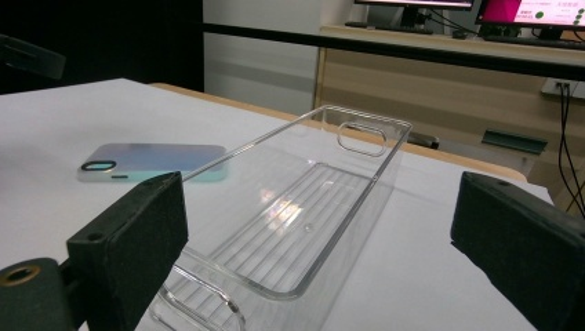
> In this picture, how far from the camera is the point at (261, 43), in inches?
about 62.3 inches
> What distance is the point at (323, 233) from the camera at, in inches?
about 9.9 inches
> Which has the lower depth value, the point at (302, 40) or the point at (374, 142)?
the point at (374, 142)
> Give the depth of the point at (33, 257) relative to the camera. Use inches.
about 8.1 inches
